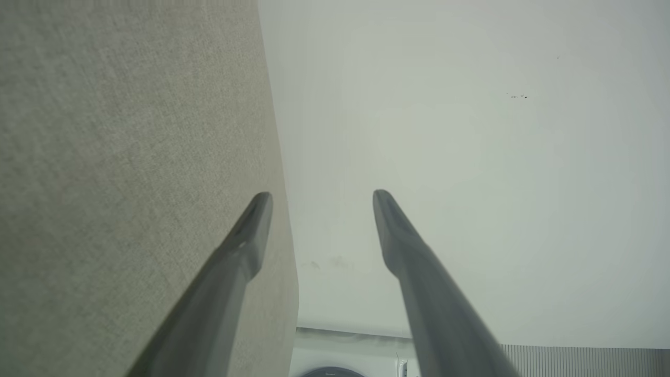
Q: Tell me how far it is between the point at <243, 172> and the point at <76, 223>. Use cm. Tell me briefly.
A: Straight line: 14.0 cm.
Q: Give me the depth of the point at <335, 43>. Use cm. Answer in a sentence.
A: That's 45.7 cm.
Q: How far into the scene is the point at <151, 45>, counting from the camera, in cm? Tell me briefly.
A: 13.4 cm, roughly.
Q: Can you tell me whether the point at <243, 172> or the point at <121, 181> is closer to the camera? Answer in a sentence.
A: It's the point at <121, 181>.
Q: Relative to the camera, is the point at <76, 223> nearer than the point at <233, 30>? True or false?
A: True.
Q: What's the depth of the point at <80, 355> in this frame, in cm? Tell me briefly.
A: Maybe 11.1 cm.
